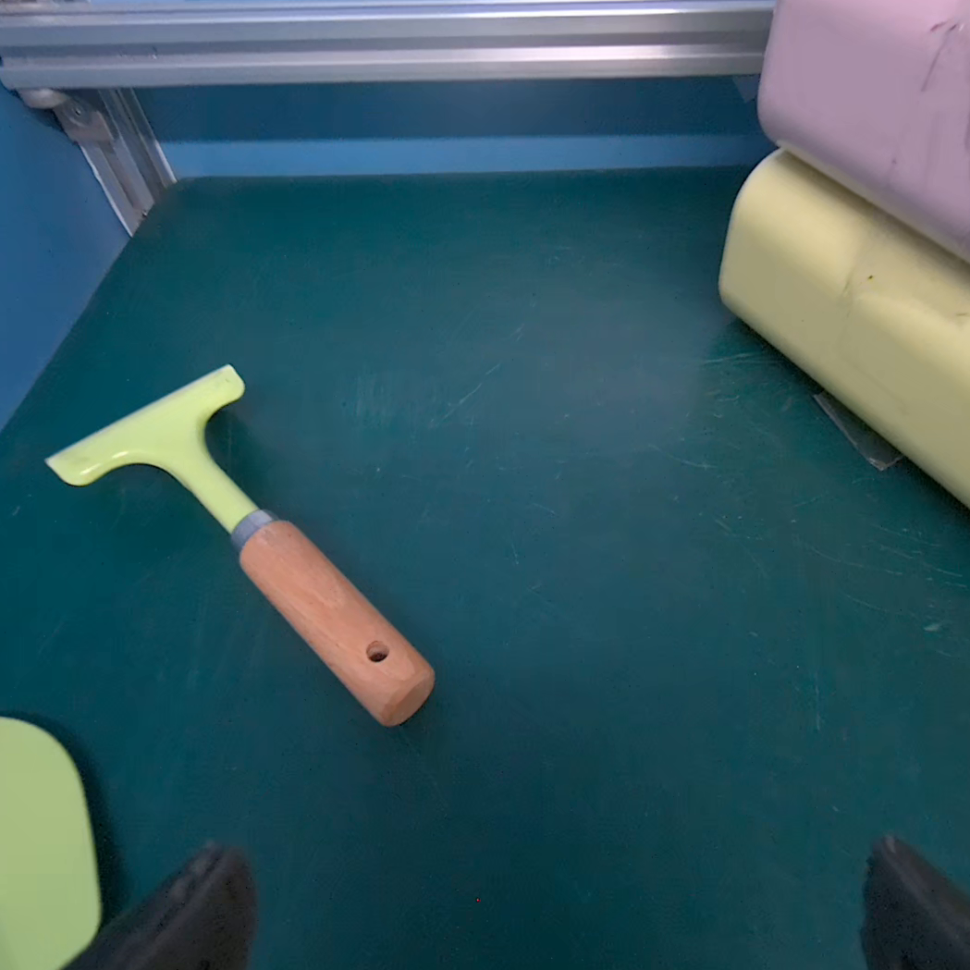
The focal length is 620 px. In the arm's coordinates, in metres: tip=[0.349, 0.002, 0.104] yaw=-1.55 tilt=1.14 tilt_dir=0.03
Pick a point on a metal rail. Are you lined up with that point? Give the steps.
Metal rail: at (653, 33)
Where the gripper would land, going straight down: (567, 910)
Gap right in the image: about 0.050 m
Gap up in the image: about 0.370 m
Image right, in the arm's axes = (cos(yaw), sin(yaw)) = (cos(-1.55), sin(-1.55)) = (0.021, -1.000)
Image up, in the arm's axes = (-sin(yaw), cos(yaw)) = (1.000, 0.021)
Move = gap right * image right + gap up * image up = 0.050 * (0.021, -1.000) + 0.370 * (1.000, 0.021) = (0.371, -0.042) m
Target = tip + move = (0.349, 0.002) + (0.371, -0.042) = (0.720, -0.040) m
Length of the move = sqrt(0.371^2 + (-0.042)^2) = 0.373 m
Lined up (within 0.02 m)? 0.373 >= 0.02, so no
